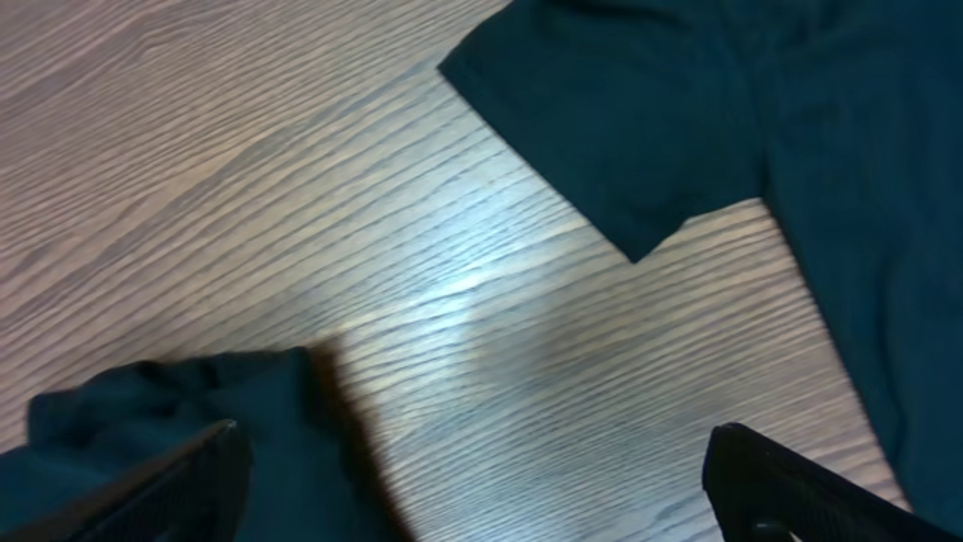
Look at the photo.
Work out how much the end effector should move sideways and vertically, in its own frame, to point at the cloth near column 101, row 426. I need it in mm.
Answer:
Left: 203 millimeters, down: 114 millimeters.
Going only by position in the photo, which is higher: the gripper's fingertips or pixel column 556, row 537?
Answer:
The gripper's fingertips.
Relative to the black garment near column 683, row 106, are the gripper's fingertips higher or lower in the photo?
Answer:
Lower.
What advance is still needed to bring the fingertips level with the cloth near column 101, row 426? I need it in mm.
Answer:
About 128 millimeters.
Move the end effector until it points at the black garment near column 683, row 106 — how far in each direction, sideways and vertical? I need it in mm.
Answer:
Right: 111 millimeters, up: 42 millimeters.
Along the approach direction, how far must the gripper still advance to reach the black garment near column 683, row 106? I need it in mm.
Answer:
About 206 millimeters.
